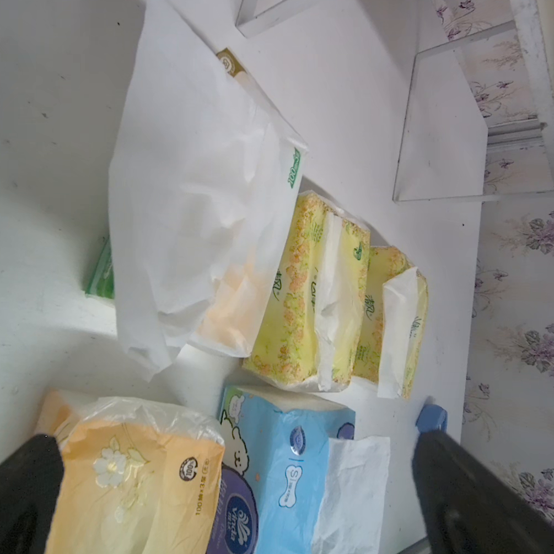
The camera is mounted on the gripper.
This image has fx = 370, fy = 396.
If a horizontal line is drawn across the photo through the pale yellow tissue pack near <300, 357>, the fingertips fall below it.
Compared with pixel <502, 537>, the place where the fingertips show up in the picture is higher.
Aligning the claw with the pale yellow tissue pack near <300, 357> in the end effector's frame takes 3.9 centimeters right and 8.6 centimeters down.
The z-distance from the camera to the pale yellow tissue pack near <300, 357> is 24.3 centimeters.
